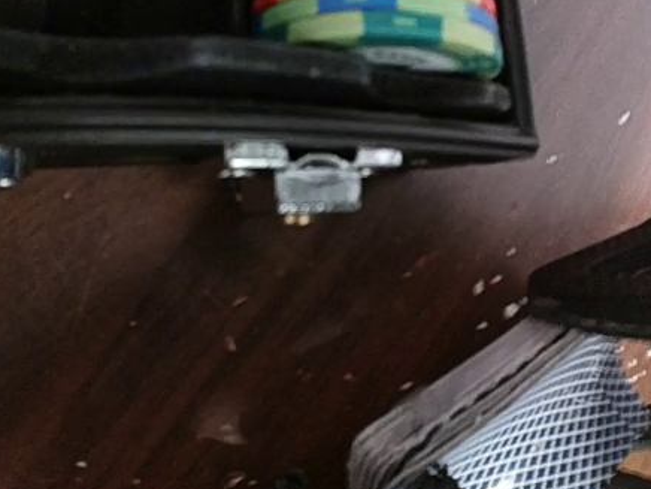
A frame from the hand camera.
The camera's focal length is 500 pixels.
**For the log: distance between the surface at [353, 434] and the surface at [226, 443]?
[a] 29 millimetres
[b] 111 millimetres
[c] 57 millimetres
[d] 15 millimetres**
[a]

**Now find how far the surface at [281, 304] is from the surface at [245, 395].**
19 millimetres.

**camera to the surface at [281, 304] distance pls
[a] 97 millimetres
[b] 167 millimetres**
[a]

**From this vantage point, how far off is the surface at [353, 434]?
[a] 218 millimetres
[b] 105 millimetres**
[b]

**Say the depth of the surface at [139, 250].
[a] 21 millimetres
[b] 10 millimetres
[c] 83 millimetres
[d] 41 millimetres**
[c]

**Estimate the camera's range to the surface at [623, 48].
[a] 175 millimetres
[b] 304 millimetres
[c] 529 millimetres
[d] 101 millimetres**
[a]

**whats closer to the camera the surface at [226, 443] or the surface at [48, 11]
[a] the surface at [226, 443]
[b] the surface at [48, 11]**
[b]

